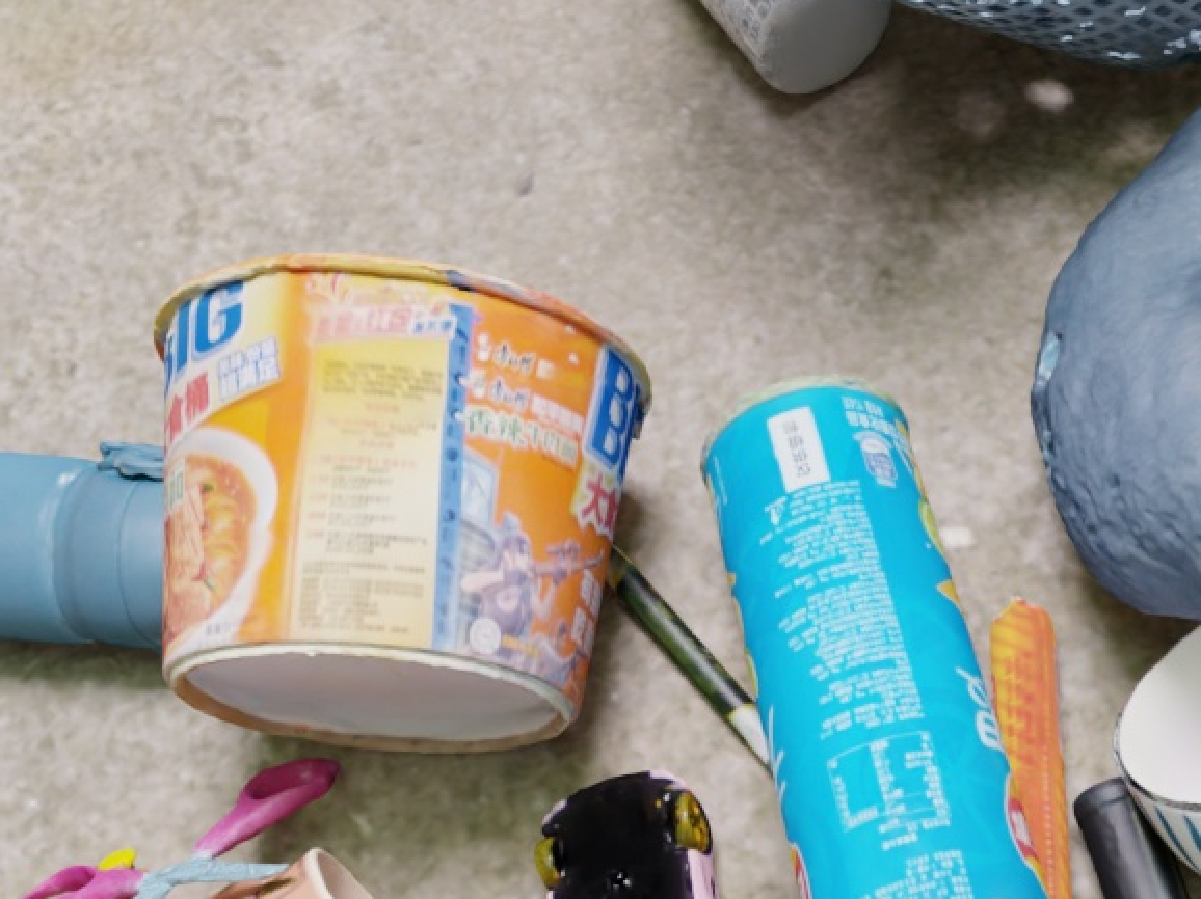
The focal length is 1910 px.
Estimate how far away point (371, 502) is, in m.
0.52
